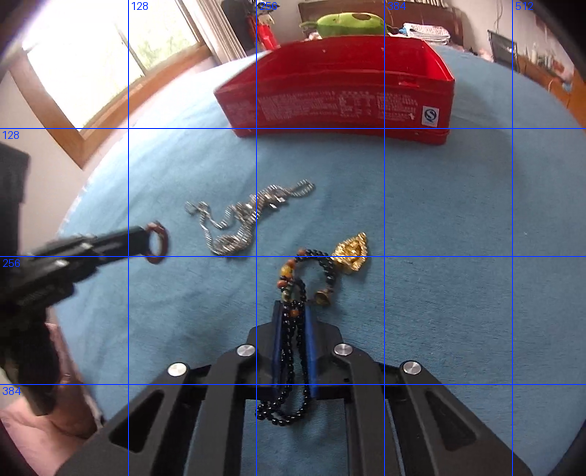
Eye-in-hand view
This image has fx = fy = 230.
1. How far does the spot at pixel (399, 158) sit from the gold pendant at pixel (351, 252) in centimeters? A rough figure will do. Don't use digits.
ten centimetres
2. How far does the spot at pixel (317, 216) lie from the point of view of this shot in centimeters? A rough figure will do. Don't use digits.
sixteen centimetres
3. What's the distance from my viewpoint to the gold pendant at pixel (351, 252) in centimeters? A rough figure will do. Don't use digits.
fourteen centimetres
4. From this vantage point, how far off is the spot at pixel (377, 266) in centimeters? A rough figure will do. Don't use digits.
thirteen centimetres
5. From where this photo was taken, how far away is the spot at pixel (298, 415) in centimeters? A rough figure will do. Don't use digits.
ten centimetres
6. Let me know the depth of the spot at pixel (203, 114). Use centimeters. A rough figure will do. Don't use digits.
thirty-four centimetres
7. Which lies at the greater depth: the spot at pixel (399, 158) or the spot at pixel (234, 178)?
the spot at pixel (234, 178)
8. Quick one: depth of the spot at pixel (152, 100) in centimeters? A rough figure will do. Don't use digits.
one hundred ten centimetres
